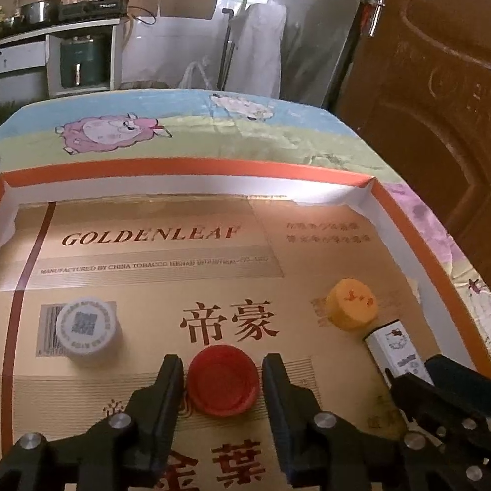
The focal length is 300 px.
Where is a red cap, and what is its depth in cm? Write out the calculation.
Position in the image: (223, 380)
Edge pixels: (223, 344), (223, 418)
Apparent span = 418 − 344 = 74 px
True span ≈ 3.1 cm
Depth = focal length × true span ÷ apparent span = 300 × 3.1 ÷ 74 = 12.6 cm
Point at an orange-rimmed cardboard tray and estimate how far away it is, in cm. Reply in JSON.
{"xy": [179, 168], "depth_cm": 19.7}
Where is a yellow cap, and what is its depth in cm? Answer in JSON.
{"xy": [352, 304], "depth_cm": 15.6}
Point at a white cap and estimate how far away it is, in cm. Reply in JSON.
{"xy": [87, 330], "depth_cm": 12.1}
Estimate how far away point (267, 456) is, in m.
0.115
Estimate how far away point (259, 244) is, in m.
0.191
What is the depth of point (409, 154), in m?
0.601
